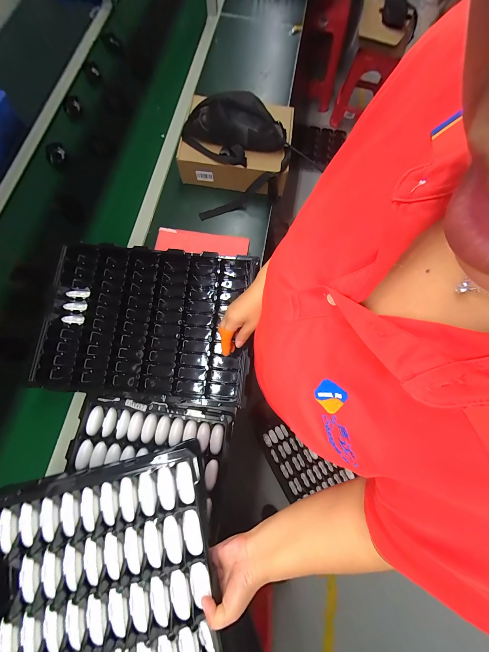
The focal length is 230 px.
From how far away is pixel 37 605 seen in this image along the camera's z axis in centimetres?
33.5

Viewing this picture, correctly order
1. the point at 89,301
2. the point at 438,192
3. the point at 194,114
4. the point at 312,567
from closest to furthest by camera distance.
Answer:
the point at 438,192, the point at 312,567, the point at 89,301, the point at 194,114

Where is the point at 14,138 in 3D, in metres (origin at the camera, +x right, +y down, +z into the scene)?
(-0.760, -0.621, 0.764)

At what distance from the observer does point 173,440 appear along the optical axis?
0.507m

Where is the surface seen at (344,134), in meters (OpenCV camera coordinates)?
(0.781, -1.489, 1.797)

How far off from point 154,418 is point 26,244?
2.189 ft

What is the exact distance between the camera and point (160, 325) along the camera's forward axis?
54.1cm

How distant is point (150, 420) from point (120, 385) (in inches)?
4.10

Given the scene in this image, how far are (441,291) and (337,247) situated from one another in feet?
0.300

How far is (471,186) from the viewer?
0.068 meters

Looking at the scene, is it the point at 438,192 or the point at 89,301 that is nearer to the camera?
the point at 438,192

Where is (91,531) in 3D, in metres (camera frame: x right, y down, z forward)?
(-0.240, 0.323, 0.363)

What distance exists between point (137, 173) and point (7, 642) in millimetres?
1224

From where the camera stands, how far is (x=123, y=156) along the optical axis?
0.857m

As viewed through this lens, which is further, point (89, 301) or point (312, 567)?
point (89, 301)

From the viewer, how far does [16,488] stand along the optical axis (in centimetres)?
37.2

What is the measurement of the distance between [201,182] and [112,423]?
717 mm

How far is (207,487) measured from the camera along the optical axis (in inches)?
19.18

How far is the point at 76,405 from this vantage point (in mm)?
506

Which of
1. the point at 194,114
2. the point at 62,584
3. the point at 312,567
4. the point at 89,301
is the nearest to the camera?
the point at 312,567

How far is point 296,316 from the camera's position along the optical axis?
0.757 feet

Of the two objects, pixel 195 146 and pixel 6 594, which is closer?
pixel 6 594

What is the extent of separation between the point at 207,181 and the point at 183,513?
0.825m
